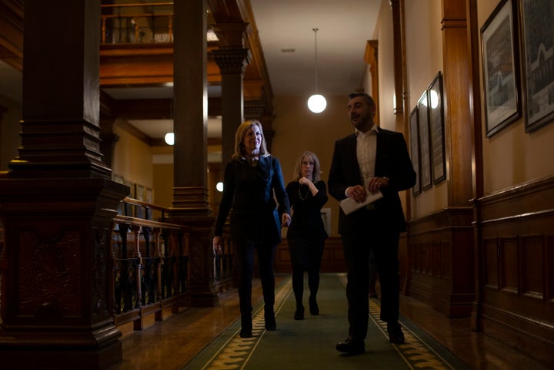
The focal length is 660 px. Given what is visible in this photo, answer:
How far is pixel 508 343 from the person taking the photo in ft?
13.2

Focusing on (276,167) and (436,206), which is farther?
(436,206)

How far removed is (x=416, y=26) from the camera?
26.1 ft

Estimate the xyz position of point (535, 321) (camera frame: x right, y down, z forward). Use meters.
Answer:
(1.41, 0.74, 3.61)

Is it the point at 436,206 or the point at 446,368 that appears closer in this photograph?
the point at 446,368

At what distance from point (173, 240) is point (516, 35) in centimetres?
379

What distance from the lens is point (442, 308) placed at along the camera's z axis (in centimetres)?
610

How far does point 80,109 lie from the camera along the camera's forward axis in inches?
137

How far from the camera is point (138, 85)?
14.5 m

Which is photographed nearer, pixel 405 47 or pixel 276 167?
pixel 276 167

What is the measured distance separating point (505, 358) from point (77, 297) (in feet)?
7.44

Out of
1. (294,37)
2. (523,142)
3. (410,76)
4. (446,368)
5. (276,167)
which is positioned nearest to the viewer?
(446,368)

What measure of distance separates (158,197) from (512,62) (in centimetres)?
2632

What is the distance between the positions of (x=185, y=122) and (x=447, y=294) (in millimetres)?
3351

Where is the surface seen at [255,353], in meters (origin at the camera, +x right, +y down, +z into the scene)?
(-0.12, 0.96, 3.79)

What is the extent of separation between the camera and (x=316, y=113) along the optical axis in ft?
60.6

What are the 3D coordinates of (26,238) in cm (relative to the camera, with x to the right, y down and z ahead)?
(-126, 27, 335)

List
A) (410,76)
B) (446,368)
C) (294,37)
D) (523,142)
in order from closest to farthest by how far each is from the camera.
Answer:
(446,368), (523,142), (410,76), (294,37)

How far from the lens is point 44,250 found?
11.0 feet

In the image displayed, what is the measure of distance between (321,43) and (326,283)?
16.9 feet

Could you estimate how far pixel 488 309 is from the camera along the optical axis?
457cm

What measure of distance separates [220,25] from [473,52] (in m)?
6.68

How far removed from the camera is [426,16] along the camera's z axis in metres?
7.19
